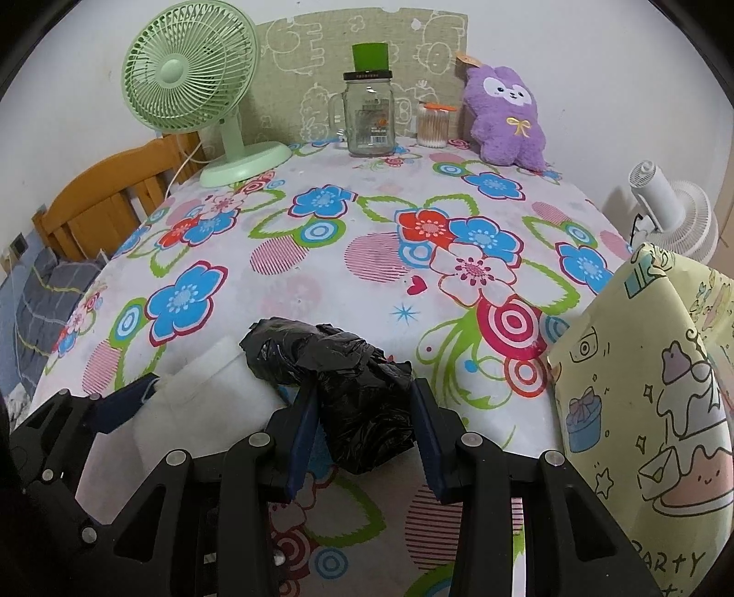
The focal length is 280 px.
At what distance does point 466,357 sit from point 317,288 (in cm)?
11.3

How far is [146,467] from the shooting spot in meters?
0.099

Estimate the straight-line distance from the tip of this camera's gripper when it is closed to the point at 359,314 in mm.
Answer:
66

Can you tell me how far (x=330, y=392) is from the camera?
0.362 ft

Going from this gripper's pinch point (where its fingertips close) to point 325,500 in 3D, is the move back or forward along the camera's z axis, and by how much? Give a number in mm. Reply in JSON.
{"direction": "back", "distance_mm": 18}

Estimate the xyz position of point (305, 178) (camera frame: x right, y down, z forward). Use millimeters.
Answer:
(-80, -184, 345)

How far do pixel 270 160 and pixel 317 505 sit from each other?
1.500 ft

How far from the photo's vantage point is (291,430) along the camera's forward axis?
3.25 inches

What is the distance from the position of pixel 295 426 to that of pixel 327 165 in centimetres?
38.8

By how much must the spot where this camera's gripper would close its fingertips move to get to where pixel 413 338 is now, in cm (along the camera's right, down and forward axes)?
(2.8, -2.2, 4.0)

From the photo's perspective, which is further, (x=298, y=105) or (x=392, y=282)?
(x=298, y=105)

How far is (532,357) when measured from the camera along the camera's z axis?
15.2 cm

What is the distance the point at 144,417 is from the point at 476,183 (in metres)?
0.398

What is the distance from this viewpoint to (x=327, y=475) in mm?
120

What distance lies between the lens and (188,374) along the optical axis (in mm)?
127

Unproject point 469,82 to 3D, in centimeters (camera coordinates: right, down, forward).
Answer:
(17.9, -39.9, 33.8)

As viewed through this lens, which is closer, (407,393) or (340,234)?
(407,393)

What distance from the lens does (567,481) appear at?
0.052 meters

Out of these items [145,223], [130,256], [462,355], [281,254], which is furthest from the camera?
[145,223]

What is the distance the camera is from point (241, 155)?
394 millimetres

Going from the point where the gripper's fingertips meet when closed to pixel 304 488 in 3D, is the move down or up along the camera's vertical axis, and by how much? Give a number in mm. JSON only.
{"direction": "down", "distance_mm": 46}

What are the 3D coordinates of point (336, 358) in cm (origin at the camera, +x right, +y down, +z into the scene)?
(-1.2, 1.8, 11.6)

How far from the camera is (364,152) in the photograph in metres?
0.377

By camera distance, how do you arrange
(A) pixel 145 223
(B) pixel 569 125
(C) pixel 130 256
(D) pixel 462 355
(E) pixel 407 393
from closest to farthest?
(E) pixel 407 393, (D) pixel 462 355, (C) pixel 130 256, (A) pixel 145 223, (B) pixel 569 125

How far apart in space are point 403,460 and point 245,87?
1.425 feet

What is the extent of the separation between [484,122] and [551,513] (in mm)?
484
